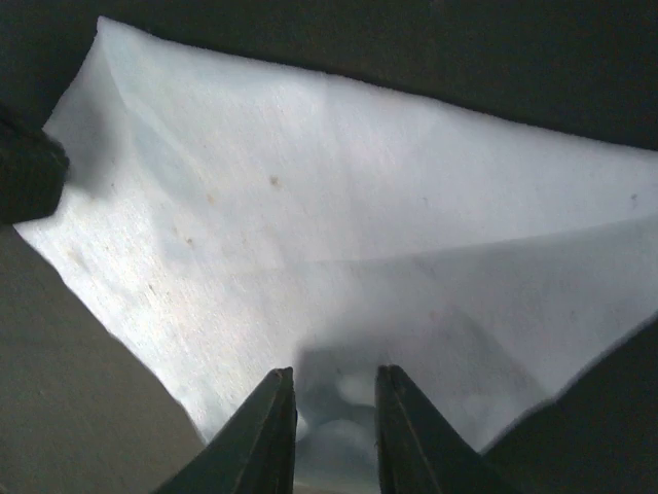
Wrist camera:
[request] Quick one: fingertip distance to the cloth at pixel (x=261, y=216)? Tell me briefly.
[reply] About 4.6 centimeters.
